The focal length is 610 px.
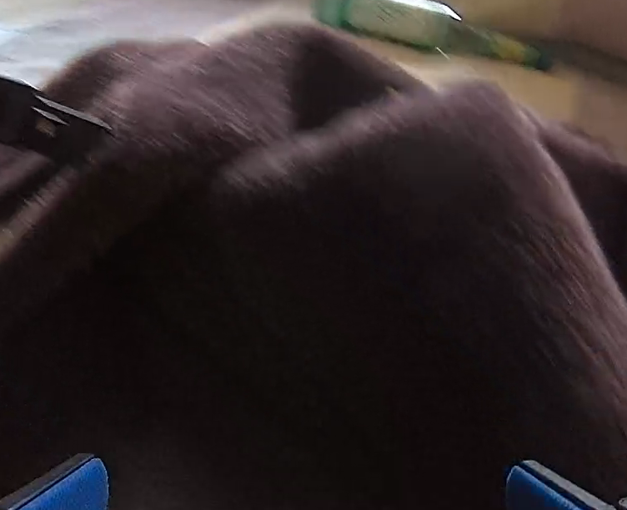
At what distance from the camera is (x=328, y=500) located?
22.9 cm

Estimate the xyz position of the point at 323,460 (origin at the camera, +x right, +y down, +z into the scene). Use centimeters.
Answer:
(0.4, 8.0, 23.7)

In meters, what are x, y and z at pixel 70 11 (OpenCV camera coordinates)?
(-0.310, -0.321, 0.722)

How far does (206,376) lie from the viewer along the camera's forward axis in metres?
0.259

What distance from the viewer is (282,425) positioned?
245 mm

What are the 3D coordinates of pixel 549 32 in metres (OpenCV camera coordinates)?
(0.259, -0.251, 0.627)

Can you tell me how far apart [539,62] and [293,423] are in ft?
1.714

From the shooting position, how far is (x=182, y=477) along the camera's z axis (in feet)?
0.777

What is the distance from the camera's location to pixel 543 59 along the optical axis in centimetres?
61.1

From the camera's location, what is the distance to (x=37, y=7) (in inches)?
29.62

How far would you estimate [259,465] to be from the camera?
23.9 cm

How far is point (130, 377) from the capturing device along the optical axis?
10.28 inches

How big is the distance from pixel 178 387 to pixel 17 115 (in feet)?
0.440

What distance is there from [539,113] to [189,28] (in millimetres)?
376

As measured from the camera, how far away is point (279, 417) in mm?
246

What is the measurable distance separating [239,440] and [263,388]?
0.023m
